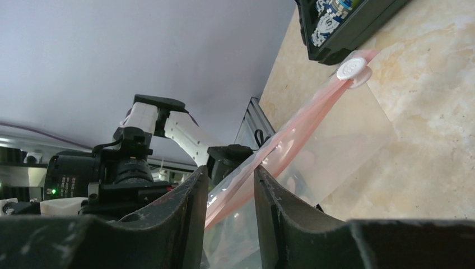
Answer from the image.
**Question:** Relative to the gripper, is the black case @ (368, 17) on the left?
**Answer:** nope

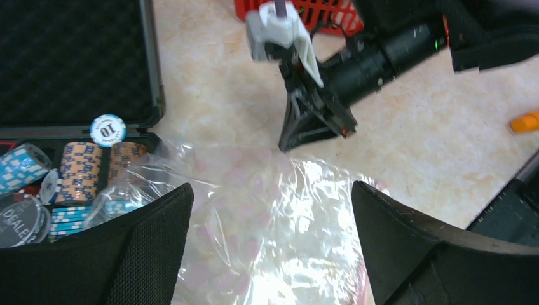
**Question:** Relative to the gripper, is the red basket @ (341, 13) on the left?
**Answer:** nope

